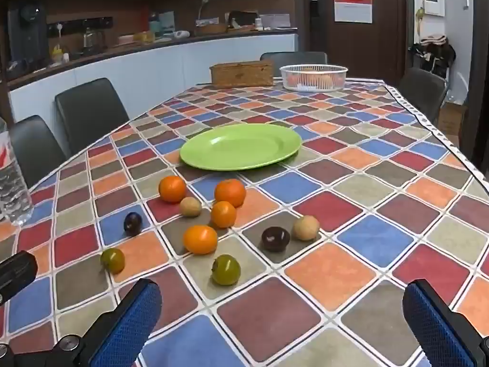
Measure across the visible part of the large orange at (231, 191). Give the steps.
Physical size ≈ 3.9 cm
Opposite edges: (216, 186), (245, 196)
Size in pixels = sqrt((245 - 216)^2 + (196 - 186)^2) = 31 px
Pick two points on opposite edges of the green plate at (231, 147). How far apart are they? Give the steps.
Physical size ≈ 21.6 cm
Opposite edges: (179, 154), (300, 139)
Size in pixels = sqrt((300 - 179)^2 + (154 - 139)^2) = 122 px
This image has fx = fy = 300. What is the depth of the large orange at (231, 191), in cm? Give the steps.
Depth = focal length * physical size / size in pixels = 300 * 3.9 / 31 = 37.7 cm
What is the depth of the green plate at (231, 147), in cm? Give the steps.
Depth = focal length * physical size / size in pixels = 300 * 21.6 / 122 = 53.1 cm
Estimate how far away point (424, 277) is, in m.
0.254
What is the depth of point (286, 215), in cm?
35.5
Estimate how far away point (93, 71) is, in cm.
113.0
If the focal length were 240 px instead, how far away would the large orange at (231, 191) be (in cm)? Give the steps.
Depth = focal length * physical size / size in pixels = 240 * 3.9 / 31 = 30.2 cm
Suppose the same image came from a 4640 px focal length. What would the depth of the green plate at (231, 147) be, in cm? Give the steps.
Depth = focal length * physical size / size in pixels = 4640 * 21.6 / 122 = 821.5 cm
